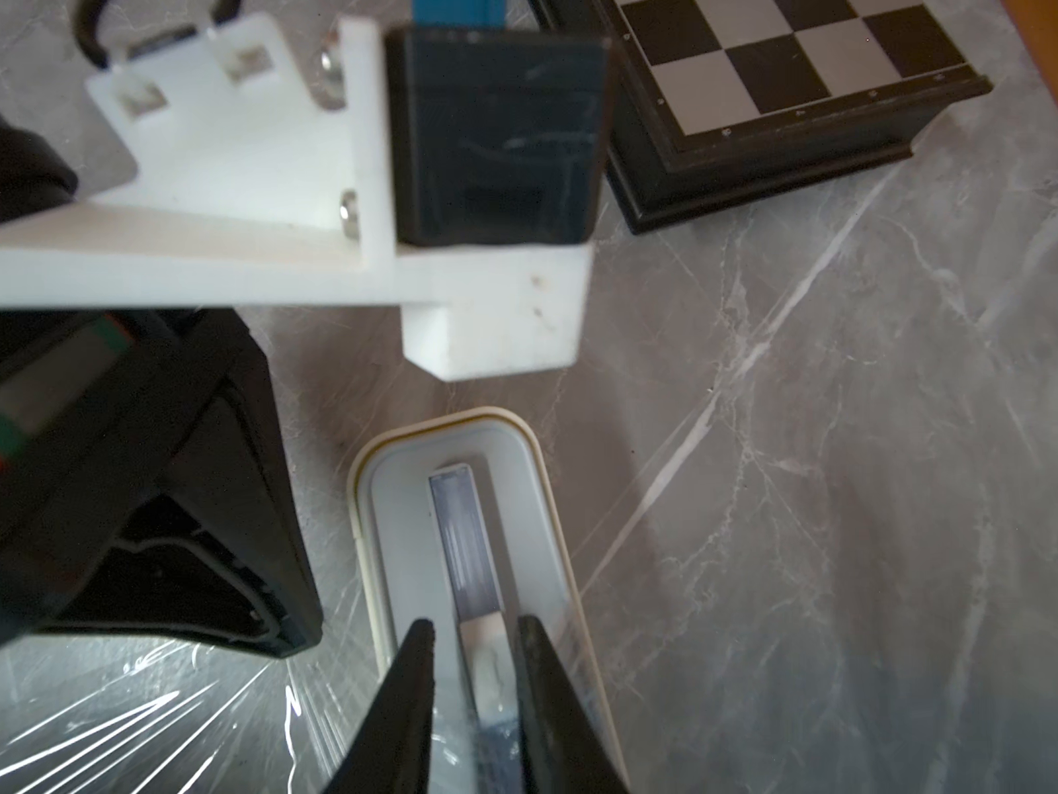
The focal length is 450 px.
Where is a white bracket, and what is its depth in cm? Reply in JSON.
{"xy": [221, 229], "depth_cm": 6.4}
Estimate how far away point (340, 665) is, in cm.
16.1
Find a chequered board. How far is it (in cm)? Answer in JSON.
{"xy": [742, 61], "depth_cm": 19.9}
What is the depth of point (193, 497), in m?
0.08
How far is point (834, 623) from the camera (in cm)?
17.1
